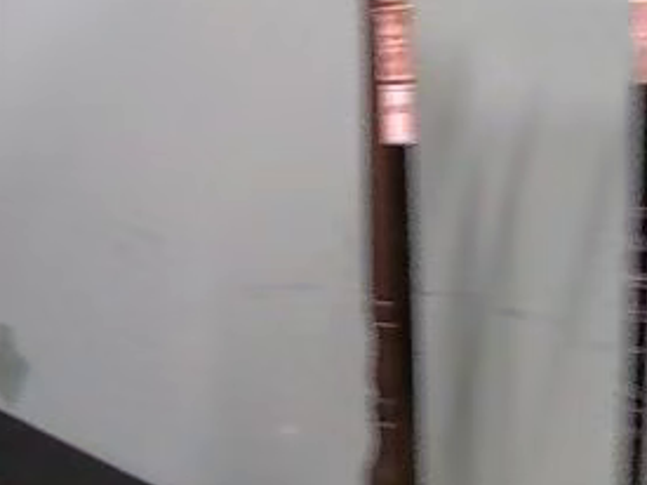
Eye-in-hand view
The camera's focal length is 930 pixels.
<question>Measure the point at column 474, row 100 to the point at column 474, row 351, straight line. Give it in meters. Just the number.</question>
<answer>0.131</answer>
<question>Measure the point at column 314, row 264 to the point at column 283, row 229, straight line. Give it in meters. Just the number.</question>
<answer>0.031</answer>
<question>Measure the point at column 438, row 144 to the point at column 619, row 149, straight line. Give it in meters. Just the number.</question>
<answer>0.097</answer>
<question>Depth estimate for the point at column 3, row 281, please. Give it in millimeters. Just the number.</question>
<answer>821</answer>
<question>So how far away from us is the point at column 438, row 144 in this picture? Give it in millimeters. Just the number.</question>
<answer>486</answer>
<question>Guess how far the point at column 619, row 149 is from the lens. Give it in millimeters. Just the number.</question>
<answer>422</answer>
